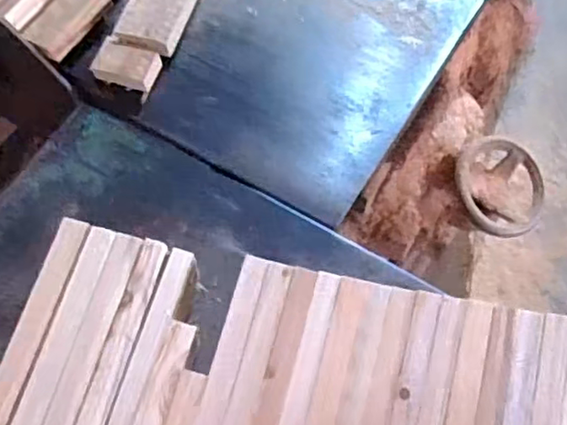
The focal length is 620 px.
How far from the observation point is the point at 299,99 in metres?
0.54

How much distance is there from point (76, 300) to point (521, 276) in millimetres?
1044

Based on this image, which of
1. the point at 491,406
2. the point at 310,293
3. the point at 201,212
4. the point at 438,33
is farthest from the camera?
the point at 438,33

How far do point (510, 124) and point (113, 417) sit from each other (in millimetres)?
1187

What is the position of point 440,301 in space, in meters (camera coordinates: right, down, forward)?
(0.105, 0.060, 0.404)

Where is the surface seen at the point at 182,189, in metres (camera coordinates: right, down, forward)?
(-0.080, -0.017, 0.509)

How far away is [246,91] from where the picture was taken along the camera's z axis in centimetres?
55.1

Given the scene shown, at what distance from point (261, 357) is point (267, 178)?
0.17 metres

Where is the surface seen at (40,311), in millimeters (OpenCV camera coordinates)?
(-155, 65, 405)

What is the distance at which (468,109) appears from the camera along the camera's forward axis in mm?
608

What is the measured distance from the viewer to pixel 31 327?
1.314ft

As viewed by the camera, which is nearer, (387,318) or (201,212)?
(387,318)

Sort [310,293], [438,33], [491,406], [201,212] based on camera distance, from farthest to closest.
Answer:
[438,33], [201,212], [310,293], [491,406]

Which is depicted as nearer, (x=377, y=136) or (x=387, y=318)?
(x=387, y=318)

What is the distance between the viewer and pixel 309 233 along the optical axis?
19.22 inches

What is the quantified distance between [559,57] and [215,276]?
1276 mm

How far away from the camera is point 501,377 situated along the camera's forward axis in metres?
0.38

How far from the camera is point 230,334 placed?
40.3 cm

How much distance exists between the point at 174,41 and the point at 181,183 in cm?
13.0

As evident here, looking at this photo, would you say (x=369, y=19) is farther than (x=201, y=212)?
Yes

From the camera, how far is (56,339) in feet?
1.31

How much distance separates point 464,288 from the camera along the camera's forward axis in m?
0.98

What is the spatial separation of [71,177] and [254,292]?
0.20 meters
